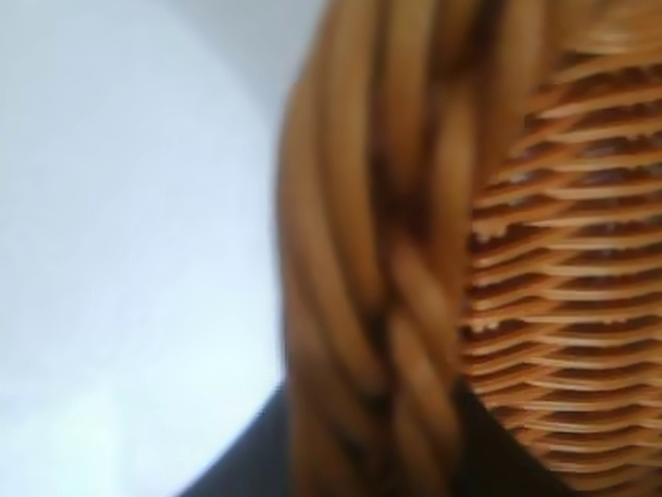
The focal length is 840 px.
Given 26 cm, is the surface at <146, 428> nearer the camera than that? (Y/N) Y
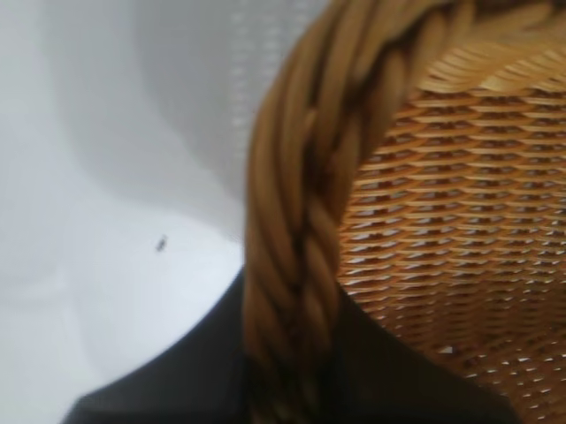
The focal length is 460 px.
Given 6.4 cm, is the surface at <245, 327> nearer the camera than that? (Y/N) N
